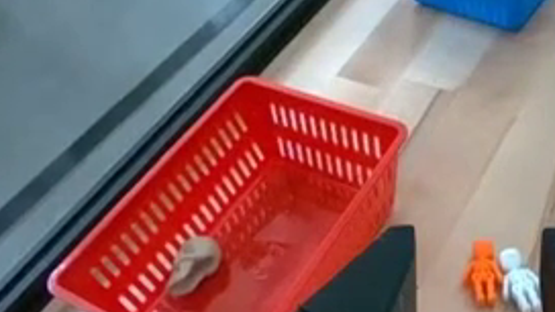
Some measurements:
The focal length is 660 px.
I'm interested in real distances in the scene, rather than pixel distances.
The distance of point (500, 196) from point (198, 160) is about 17 centimetres.
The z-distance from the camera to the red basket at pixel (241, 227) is 39 centimetres.
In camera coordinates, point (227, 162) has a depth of 39 centimetres.
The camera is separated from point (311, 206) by 39 centimetres.
